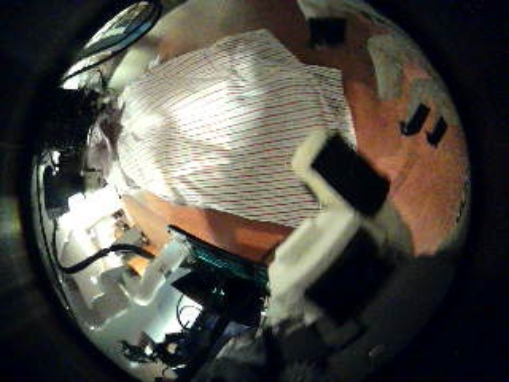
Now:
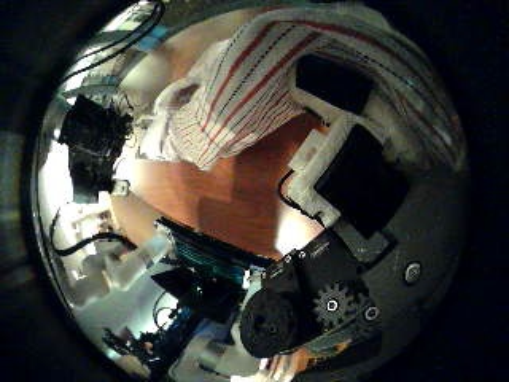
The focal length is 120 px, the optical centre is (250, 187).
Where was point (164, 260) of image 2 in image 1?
[183, 264]
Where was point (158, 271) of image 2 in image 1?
[178, 276]
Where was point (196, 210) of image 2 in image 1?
[211, 228]
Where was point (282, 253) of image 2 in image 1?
hidden
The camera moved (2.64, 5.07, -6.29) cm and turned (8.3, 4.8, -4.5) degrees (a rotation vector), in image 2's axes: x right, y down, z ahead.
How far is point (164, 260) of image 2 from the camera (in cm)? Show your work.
Match in image 1: (183, 264)
Lens distortion: too large to triangulate
Estimated depth ≈ 43.5 cm
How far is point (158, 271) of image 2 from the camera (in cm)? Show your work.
Match in image 1: (178, 276)
Lens distortion: too large to triangulate
Estimated depth ≈ 38.4 cm
